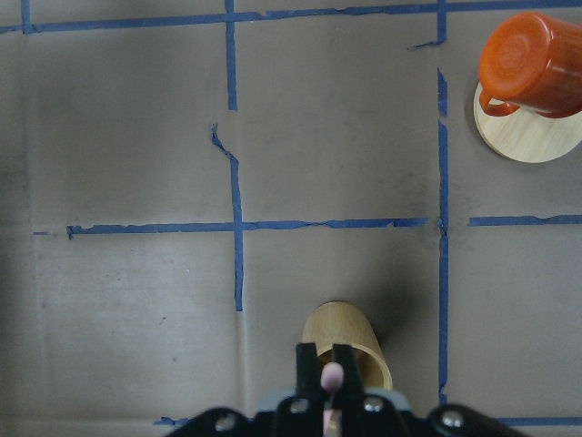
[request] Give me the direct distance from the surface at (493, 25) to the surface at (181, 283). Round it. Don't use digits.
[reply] Forty-six centimetres.
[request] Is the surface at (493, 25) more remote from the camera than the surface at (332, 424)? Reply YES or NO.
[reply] YES.
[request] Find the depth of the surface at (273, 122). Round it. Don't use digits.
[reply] Forty-eight centimetres.
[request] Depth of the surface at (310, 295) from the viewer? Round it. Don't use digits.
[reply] Fifty centimetres.
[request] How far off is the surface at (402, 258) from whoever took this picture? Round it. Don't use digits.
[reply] Forty-nine centimetres.
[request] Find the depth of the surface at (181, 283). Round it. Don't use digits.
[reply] Fifty centimetres.
